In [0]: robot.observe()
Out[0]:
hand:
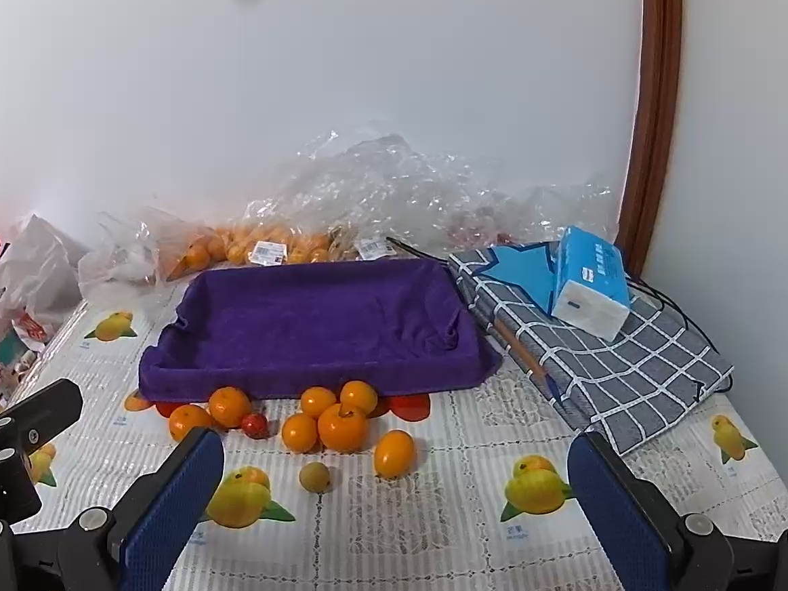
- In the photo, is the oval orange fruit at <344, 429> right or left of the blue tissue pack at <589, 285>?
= left
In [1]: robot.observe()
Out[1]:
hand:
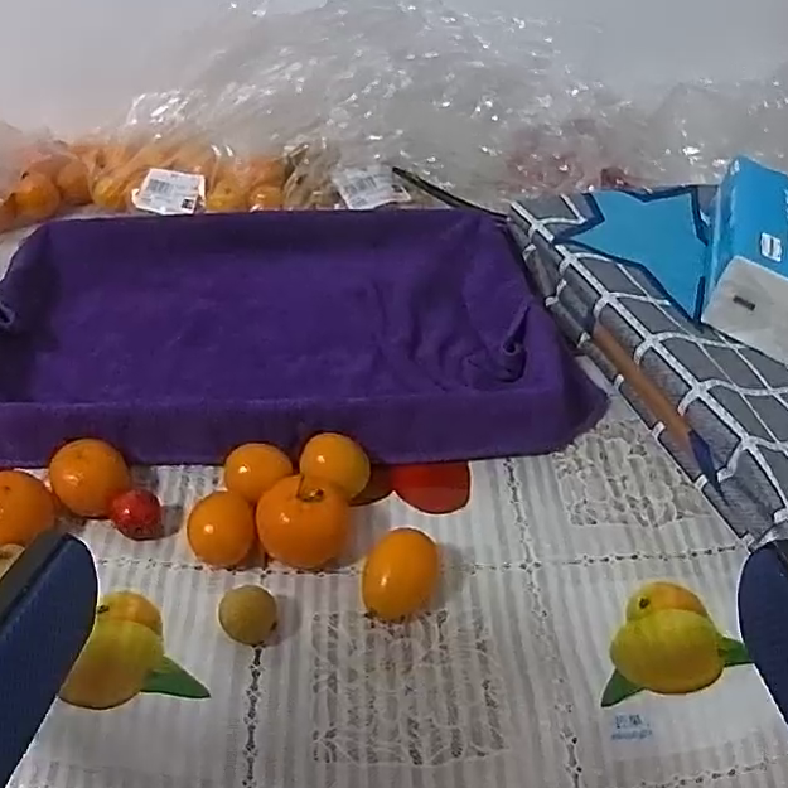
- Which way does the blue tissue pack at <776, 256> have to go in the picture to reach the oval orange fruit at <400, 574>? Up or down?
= down
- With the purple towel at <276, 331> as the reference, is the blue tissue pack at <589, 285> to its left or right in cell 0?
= right
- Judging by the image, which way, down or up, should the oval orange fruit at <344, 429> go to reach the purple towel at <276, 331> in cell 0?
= up
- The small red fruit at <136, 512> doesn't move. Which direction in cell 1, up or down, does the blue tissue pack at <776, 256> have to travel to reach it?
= down
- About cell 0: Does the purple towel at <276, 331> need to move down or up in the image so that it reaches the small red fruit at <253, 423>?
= down
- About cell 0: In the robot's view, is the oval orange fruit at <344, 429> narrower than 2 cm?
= no
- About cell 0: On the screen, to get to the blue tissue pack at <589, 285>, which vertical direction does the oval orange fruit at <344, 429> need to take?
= up
